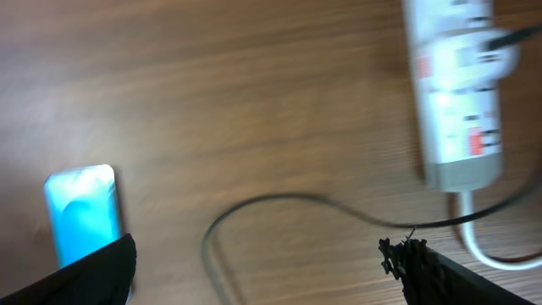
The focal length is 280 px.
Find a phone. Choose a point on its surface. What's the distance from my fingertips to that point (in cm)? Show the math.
Where the fingertips would meet: pixel (267, 252), depth ≈ 9.5 cm
Phone: pixel (80, 189), depth ≈ 28.0 cm
Ahead = object depth - fingertip depth = 28.0 - 9.5 = 18.5 cm
Right of the fingertips ≈ -19.4 cm
Down from the fingertips ≈ 0.4 cm
Total distance = √(ahead² + right² + down²) = √(18.5² + (-19.4)² + 0.4²) = 26.8 cm
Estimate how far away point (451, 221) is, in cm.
30.0
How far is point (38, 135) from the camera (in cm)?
28.3
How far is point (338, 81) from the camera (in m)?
0.28
